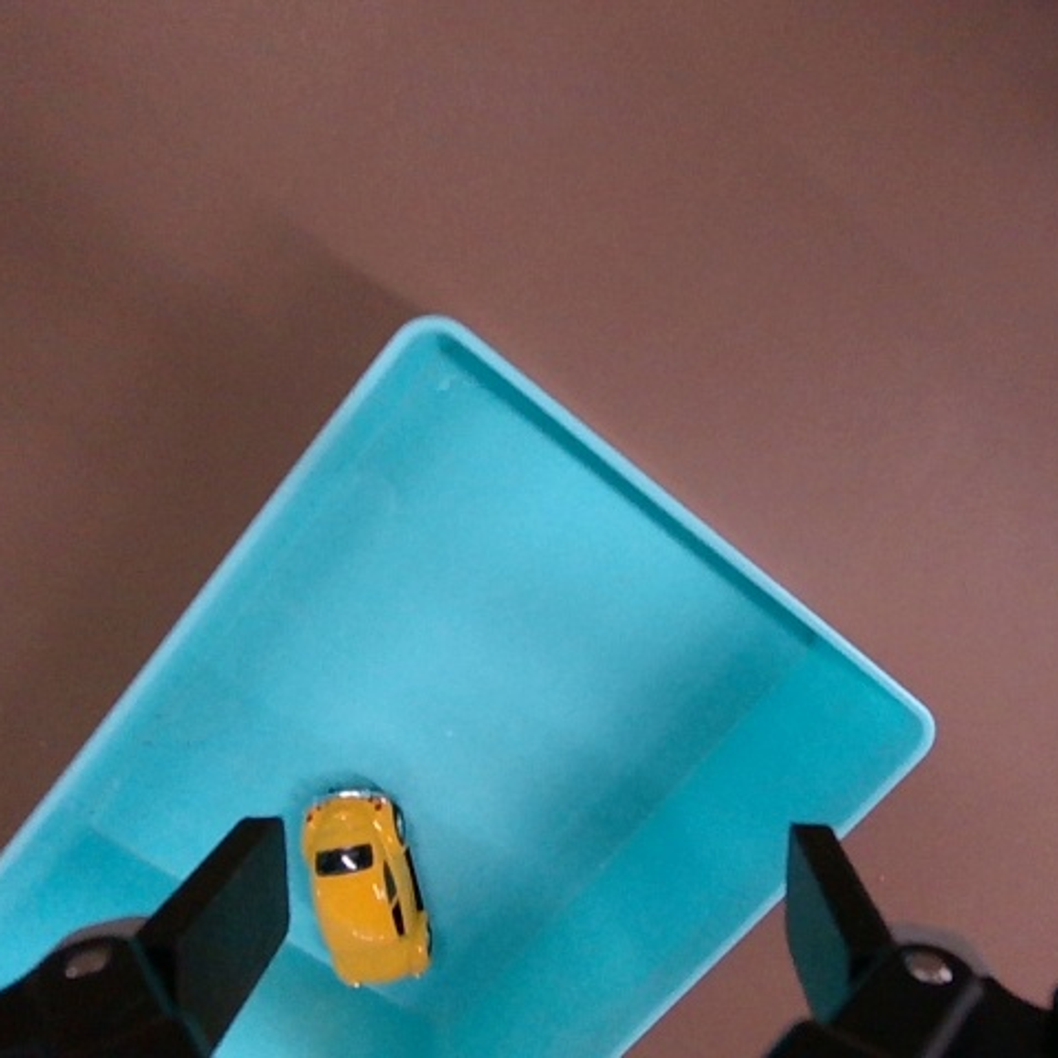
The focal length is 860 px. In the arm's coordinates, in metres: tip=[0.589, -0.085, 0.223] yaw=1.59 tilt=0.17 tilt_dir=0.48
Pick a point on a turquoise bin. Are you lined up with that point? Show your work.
Turquoise bin: pixel (470, 616)
Spot straight below the gripper: (531, 532)
Gap right in the image: about -0.028 m
Gap up in the image: about -0.038 m
Image right, in the arm's axes = (cos(yaw), sin(yaw)) = (cos(1.59), sin(1.59)) = (-0.019, 1.000)
Image up, in the arm's axes = (-sin(yaw), cos(yaw)) = (-1.000, -0.019)
Move = gap right * image right + gap up * image up = -0.028 * (-0.019, 1.000) + (-0.038) * (-1.000, -0.019) = (0.039, -0.027) m
New position = tip + move = (0.589, -0.085) + (0.039, -0.027) = (0.628, -0.112) m
Length of the move = sqrt(0.039^2 + (-0.027)^2) = 0.047 m
Lined up (within 0.02 m)? 0.047 >= 0.02, so no
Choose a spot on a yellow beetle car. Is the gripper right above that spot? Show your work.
Yellow beetle car: pixel (366, 893)
Spot straight below the gripper: (531, 532)
Gap right in the image: about -0.079 m
Gap up in the image: about -0.157 m
Image right, in the arm's axes = (cos(yaw), sin(yaw)) = (cos(1.59), sin(1.59)) = (-0.019, 1.000)
Image up, in the arm's axes = (-sin(yaw), cos(yaw)) = (-1.000, -0.019)
Move = gap right * image right + gap up * image up = -0.079 * (-0.019, 1.000) + (-0.157) * (-1.000, -0.019) = (0.159, -0.076) m
New position = tip + move = (0.589, -0.085) + (0.159, -0.076) = (0.748, -0.161) m
Length of the move = sqrt(0.159^2 + (-0.076)^2) = 0.176 m
Lined up (within 0.02 m)? 0.176 >= 0.02, so no
